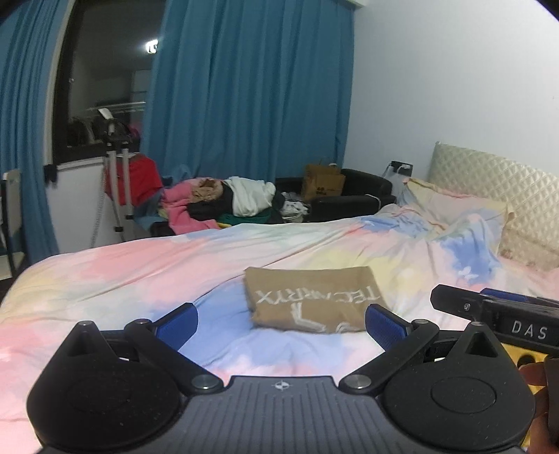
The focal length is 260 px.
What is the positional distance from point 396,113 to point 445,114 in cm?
42.1

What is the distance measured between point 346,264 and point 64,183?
72.86 inches

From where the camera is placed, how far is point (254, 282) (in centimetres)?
57.0

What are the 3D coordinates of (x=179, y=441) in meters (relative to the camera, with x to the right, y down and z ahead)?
(-0.021, 0.042, 0.039)

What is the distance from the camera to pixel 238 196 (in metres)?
1.443

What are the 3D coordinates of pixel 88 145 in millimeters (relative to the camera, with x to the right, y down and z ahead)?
(-1367, -689, 1392)

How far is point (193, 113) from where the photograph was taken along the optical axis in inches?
60.70

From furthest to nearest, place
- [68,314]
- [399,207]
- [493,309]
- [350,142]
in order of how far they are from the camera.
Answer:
1. [350,142]
2. [399,207]
3. [68,314]
4. [493,309]

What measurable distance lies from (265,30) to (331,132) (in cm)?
103.3

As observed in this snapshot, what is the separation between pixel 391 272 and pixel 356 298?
22.3cm

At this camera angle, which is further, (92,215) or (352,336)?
(92,215)

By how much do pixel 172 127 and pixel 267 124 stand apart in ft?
2.315

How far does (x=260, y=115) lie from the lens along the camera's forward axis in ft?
5.781

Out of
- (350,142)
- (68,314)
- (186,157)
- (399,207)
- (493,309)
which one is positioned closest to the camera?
(493,309)

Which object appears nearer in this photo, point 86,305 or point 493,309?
point 493,309

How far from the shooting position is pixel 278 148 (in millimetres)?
1922

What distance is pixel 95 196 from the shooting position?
1451 millimetres

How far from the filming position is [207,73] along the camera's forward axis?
144.7 centimetres

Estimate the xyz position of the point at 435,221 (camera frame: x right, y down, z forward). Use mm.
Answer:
(800, -101, 1158)

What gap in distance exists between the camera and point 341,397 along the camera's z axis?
53 mm

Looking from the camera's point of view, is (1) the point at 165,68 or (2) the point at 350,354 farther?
(1) the point at 165,68

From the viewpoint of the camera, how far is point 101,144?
1430mm

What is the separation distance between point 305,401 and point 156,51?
1901 millimetres
